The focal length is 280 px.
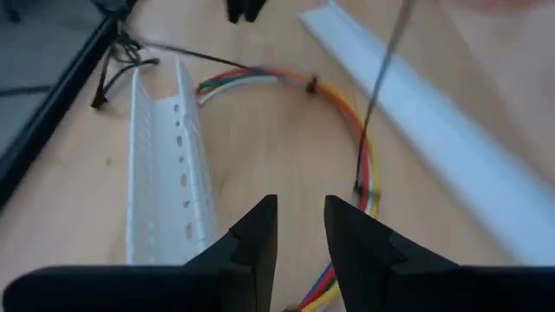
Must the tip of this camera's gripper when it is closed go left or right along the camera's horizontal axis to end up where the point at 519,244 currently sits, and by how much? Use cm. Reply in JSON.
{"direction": "right", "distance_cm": 14.9}

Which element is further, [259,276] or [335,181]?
[335,181]

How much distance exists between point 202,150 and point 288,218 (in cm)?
11.0

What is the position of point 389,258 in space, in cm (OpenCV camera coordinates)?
(2.4, 2.2, 6.0)

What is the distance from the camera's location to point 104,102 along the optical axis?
0.339 m

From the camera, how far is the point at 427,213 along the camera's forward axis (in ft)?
0.669

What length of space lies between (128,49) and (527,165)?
435mm

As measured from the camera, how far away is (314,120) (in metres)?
0.273

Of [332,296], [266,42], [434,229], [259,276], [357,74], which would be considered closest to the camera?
[259,276]

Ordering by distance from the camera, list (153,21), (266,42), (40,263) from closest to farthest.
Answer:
1. (40,263)
2. (266,42)
3. (153,21)

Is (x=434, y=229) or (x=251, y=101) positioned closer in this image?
(x=434, y=229)

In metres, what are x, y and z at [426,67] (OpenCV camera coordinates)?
(0.155, -0.096, 0.294)

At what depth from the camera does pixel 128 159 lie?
10.86 inches

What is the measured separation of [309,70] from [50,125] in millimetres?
302

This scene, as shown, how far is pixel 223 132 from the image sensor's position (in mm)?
282

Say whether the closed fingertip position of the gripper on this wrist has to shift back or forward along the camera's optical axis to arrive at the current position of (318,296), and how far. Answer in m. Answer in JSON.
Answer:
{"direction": "forward", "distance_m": 0.068}

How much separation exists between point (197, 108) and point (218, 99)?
2.5 centimetres

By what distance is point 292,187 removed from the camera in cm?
23.3

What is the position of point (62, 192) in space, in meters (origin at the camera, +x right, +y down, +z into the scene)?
(-0.209, 0.033, 0.267)

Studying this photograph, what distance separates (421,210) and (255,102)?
18.8cm

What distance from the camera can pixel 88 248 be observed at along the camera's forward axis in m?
0.228

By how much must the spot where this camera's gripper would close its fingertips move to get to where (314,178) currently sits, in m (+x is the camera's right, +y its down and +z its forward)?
(0.019, -0.002, 0.125)

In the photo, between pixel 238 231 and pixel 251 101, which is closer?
pixel 238 231

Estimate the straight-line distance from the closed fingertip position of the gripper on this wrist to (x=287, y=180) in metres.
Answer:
0.129

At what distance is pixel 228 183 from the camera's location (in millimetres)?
245

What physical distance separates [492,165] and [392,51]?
160 millimetres

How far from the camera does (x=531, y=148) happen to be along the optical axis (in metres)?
0.222
